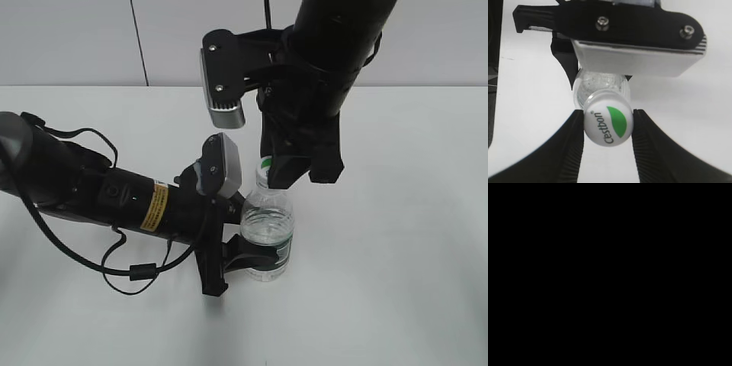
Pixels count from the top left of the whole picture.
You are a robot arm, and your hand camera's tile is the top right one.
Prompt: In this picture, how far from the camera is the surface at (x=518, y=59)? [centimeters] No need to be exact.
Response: about 27 cm

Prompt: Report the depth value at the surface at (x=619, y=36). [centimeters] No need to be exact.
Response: about 9 cm

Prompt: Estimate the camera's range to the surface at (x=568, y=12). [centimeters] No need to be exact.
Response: about 9 cm

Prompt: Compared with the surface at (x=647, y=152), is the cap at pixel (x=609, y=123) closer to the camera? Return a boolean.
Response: false

